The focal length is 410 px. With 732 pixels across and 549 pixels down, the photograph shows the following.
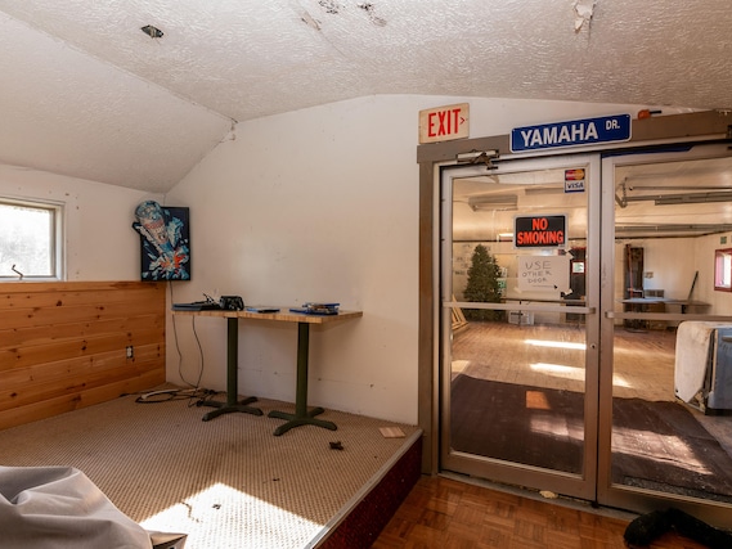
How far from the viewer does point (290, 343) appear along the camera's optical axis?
3.40 m

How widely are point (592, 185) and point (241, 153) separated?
8.93 ft

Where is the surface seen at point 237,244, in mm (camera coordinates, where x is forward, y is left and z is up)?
(3593, 1143, 262)

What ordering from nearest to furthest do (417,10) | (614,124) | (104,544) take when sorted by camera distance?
1. (104,544)
2. (417,10)
3. (614,124)

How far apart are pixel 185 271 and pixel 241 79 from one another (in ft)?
6.21

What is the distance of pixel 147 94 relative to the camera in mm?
2763

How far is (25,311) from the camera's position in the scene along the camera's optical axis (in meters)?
2.93

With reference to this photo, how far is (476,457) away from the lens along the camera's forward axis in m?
2.73

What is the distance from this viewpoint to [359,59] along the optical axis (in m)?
2.38

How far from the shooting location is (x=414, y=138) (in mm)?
2854

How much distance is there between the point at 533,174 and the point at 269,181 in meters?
2.05

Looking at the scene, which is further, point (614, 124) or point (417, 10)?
point (614, 124)

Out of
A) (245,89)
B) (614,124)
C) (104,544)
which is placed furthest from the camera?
(245,89)

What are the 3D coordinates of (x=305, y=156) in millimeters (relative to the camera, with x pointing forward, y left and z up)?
(3269, 488, 950)

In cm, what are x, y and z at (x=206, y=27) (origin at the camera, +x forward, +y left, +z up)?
(205, 81, 125)

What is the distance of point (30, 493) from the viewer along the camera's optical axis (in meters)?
0.95

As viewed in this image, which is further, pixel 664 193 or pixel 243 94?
pixel 243 94

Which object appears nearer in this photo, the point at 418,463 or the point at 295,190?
the point at 418,463

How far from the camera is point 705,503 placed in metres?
2.24

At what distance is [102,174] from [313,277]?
1.97 m

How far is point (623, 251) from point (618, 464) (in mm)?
1388

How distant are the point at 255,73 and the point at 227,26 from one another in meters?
0.59

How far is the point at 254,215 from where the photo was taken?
3506 millimetres
